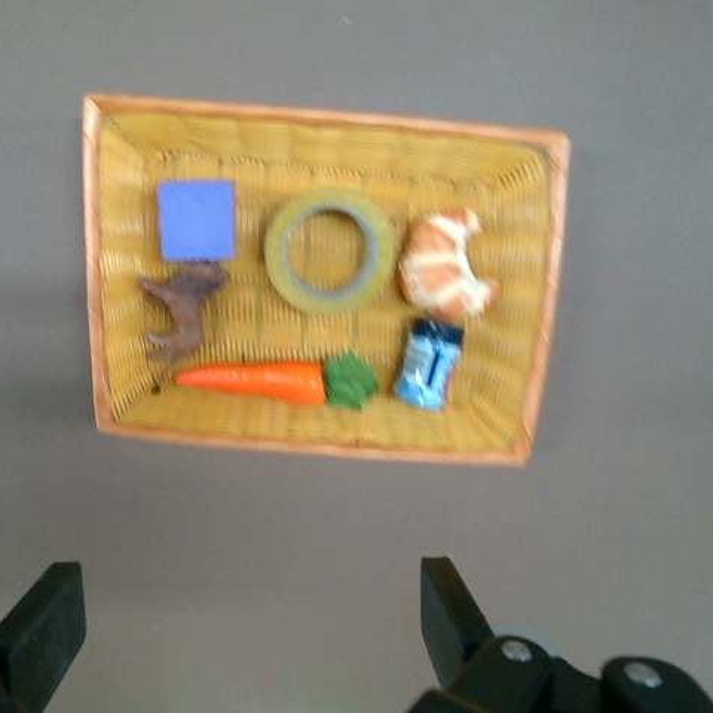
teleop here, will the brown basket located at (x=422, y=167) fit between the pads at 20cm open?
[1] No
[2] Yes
1
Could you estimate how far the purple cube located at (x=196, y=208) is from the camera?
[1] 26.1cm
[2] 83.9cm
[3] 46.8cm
3
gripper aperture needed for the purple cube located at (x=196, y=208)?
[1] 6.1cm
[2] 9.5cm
1
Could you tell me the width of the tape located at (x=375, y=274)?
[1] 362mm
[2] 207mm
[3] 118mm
3
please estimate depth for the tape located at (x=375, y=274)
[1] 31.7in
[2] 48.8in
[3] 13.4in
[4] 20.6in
4
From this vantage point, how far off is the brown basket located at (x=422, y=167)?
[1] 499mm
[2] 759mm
1
